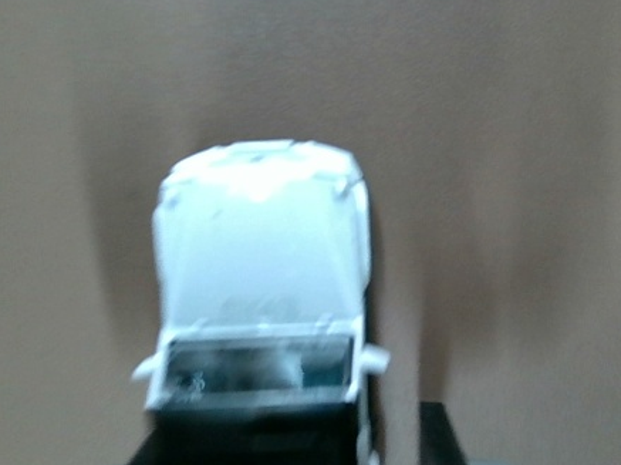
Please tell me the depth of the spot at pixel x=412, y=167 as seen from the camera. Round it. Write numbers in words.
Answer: fifteen centimetres
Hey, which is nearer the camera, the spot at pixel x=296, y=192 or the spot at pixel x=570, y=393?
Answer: the spot at pixel x=296, y=192
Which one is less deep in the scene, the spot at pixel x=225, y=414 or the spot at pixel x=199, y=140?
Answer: the spot at pixel x=225, y=414
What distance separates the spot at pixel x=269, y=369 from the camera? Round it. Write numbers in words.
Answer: twelve centimetres
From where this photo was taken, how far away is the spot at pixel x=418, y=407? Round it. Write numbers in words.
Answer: sixteen centimetres
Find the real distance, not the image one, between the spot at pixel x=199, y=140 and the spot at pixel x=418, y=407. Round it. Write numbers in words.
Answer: ten centimetres
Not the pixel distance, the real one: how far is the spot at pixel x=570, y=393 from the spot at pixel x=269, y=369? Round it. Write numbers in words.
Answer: ten centimetres
